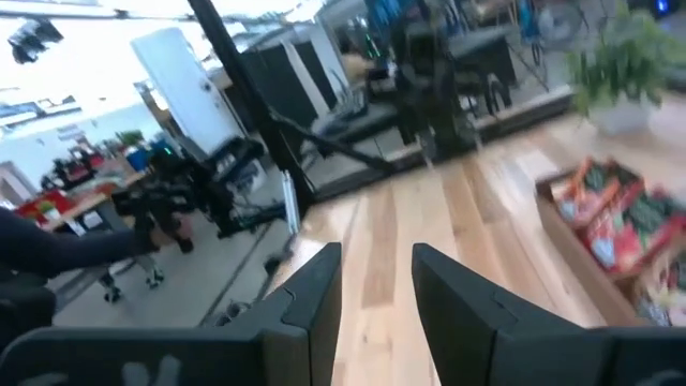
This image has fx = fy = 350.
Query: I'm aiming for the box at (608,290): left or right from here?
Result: right
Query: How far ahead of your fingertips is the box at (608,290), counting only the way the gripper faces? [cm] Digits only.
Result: 12.8
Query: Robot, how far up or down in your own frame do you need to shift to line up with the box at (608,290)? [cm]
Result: 10.6 down
